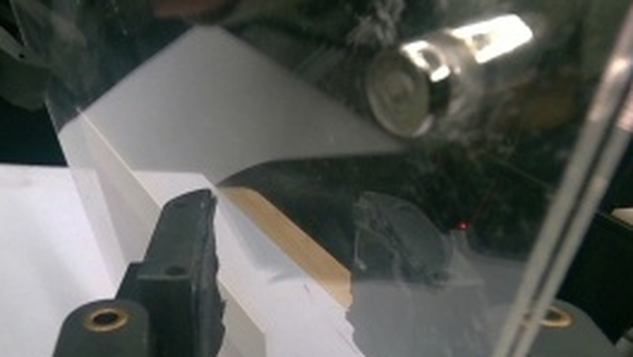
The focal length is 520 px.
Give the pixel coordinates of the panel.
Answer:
[339, 65]

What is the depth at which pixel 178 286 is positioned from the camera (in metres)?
0.073

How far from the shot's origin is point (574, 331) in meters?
0.073

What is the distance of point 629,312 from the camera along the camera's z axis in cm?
158.2

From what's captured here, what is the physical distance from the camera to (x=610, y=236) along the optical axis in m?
1.117

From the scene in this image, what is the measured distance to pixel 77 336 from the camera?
6.2 centimetres

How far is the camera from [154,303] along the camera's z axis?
7.3cm

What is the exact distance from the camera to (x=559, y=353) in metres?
0.068

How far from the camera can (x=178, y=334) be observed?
0.244 ft
